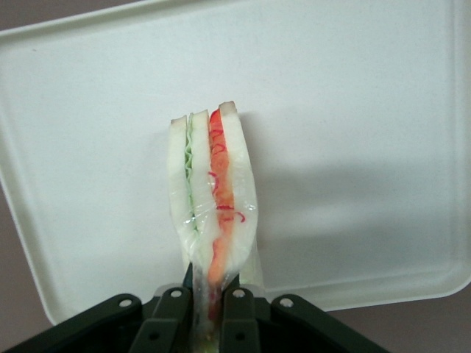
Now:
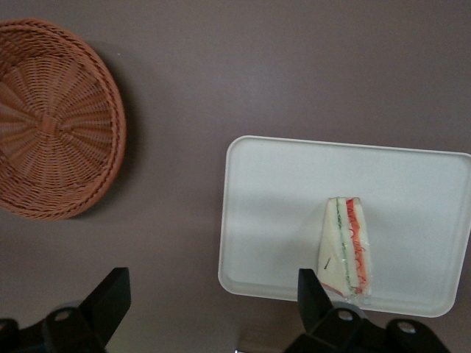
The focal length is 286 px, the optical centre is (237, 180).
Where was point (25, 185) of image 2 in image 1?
out of view
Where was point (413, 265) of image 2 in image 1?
[389, 208]
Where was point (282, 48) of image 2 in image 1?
out of view
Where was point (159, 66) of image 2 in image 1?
out of view
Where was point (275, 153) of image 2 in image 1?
[64, 59]
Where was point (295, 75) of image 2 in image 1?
out of view
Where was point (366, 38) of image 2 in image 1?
out of view
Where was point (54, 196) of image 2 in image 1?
out of view
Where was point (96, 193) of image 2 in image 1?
out of view
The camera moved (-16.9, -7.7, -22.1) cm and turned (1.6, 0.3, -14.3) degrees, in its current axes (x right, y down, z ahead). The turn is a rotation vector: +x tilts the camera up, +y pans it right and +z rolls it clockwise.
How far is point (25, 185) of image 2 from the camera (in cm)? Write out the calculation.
Same point in image 1: out of view, so can't triangulate
Estimated depth: about 47.5 cm
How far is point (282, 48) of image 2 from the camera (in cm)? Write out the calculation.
Same point in image 1: out of view, so can't triangulate
Estimated depth: about 42.1 cm
